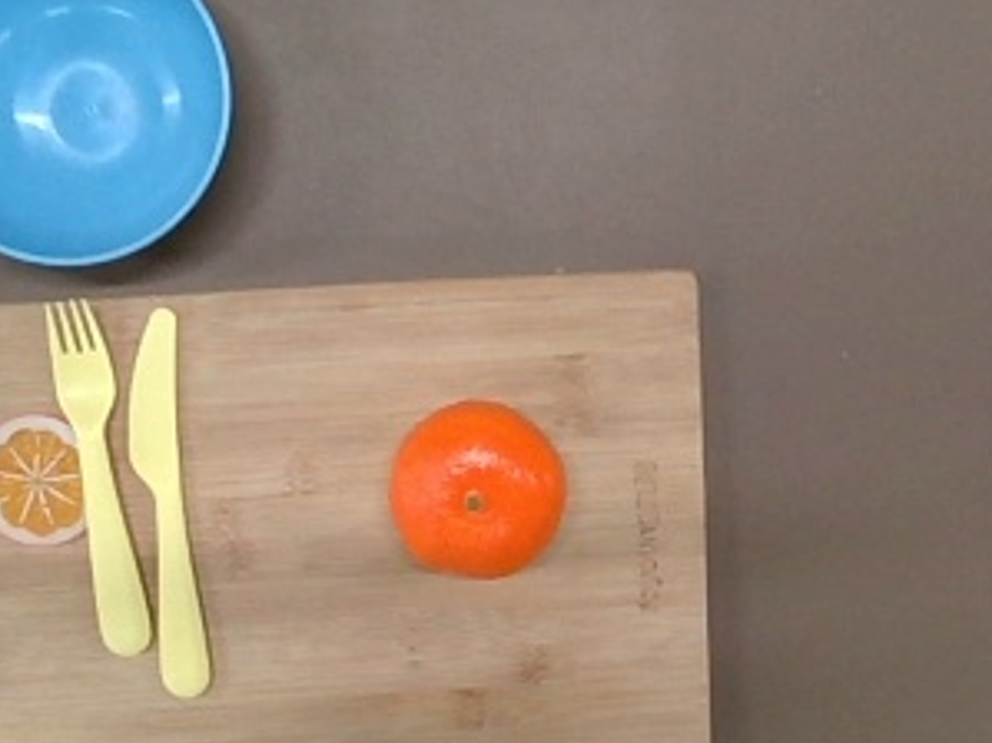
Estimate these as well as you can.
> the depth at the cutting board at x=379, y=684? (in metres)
About 0.58 metres from the camera.
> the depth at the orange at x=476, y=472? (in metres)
About 0.52 metres from the camera.
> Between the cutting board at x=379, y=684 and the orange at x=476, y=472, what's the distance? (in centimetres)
I'd say 13 centimetres.
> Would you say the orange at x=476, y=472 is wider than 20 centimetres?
no
